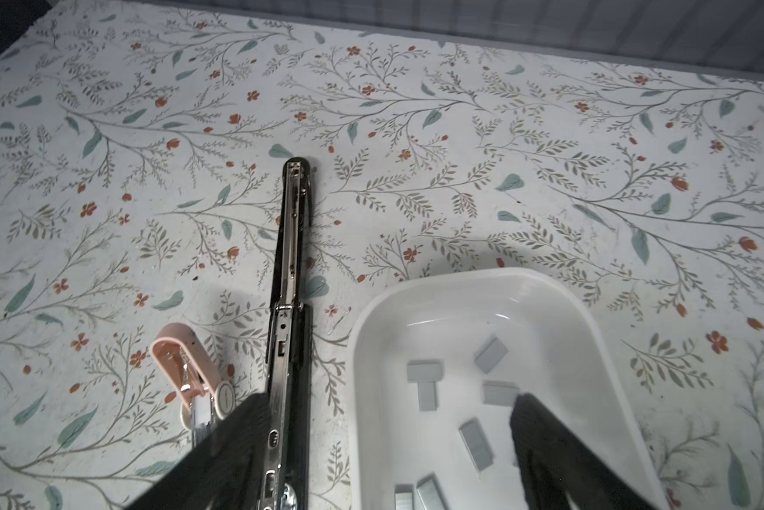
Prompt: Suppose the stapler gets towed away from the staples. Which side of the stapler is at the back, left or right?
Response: right

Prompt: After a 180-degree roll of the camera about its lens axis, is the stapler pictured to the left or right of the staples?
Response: right

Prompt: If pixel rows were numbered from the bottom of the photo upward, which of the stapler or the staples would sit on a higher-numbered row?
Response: the stapler

